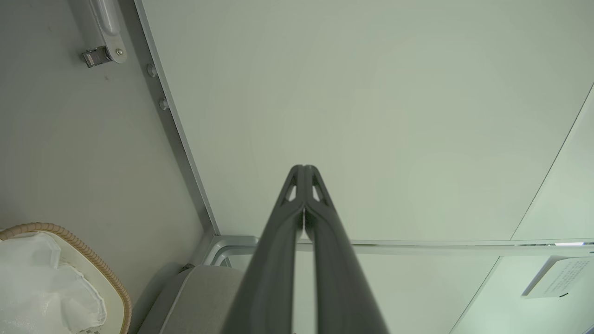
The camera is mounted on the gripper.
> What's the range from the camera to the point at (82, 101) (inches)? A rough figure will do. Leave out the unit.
17
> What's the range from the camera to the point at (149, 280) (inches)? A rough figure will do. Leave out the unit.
23
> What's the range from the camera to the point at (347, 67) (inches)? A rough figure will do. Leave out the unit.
20
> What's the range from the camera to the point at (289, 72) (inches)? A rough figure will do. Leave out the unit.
21
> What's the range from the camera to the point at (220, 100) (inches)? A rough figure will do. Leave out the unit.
23
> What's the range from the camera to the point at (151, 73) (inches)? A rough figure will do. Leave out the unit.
22
